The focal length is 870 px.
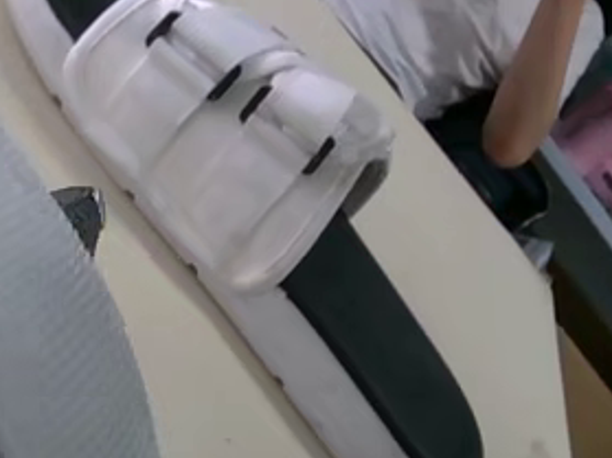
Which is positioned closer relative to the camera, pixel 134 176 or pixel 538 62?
pixel 134 176

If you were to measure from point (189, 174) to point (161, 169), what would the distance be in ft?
0.033

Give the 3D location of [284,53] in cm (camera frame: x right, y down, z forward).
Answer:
(-0.8, -6.1, 29.8)

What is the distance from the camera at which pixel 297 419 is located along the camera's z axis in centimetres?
31.4

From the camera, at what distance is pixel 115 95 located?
0.289m

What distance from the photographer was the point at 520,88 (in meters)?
1.160

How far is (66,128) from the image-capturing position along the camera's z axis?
0.298 m

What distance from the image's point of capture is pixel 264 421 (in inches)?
11.73

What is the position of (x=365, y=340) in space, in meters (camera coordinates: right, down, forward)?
(0.022, 0.041, 0.323)

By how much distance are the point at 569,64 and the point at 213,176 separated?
106.3cm

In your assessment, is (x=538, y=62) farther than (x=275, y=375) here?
Yes

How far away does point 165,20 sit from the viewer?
0.283 meters

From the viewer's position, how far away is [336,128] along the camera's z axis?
28.2 cm

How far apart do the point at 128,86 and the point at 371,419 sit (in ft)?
0.466

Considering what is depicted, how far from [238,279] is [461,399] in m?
0.118

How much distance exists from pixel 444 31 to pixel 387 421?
0.969 m

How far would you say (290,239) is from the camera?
0.295 meters

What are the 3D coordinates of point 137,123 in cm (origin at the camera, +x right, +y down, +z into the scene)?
(-5.7, -3.6, 29.1)

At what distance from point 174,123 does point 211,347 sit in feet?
0.251

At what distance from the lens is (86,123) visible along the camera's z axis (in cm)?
29.4
